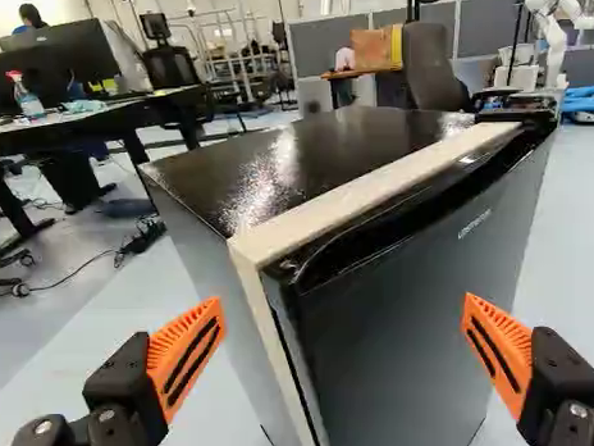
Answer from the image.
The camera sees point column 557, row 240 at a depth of 1.3 metres.
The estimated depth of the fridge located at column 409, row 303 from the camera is 0.3 metres.
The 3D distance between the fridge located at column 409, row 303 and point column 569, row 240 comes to 1.6 metres.
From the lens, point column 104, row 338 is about 1.4 metres away.
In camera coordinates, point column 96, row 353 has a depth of 1.3 metres.
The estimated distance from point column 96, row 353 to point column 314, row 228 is 1.4 metres.
